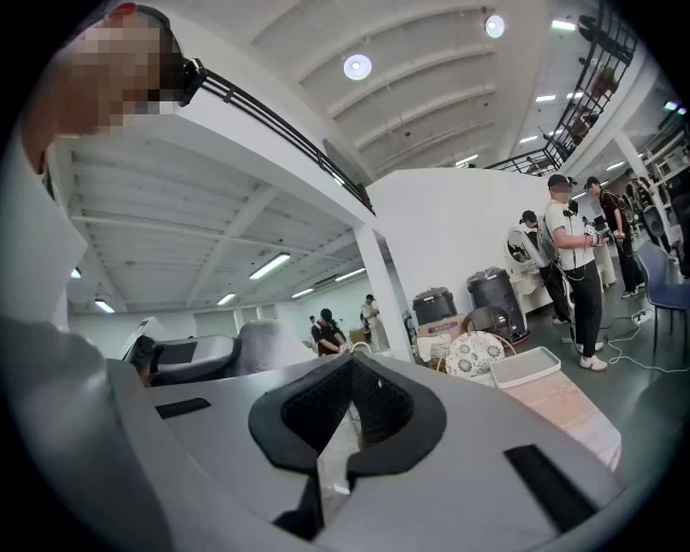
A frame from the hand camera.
**Question:** Guess how far the point at (409, 278) is from the lens. Report lengths in m. Leave out the unit.
**Answer:** 2.96

**Question:** Guess how far the point at (323, 162) is from the lens. Report lengths in m. Leave out the unit.
**Answer:** 2.32

**Question:** Guess how far the point at (417, 169) is from the lens. Report lengths in m. Leave out the unit.
**Answer:** 2.89

**Question:** Guess how far the point at (467, 188) is from the lens. Report lengths in m. Leave out the unit.
**Answer:** 2.45

**Question:** Guess how far the point at (429, 132) is from the lens. Report lengths in m. Leave out the unit.
**Answer:** 4.16

**Question:** Guess how far the point at (367, 146) is from the lens. Report lengths in m. Leave out the unit.
**Answer:** 4.53

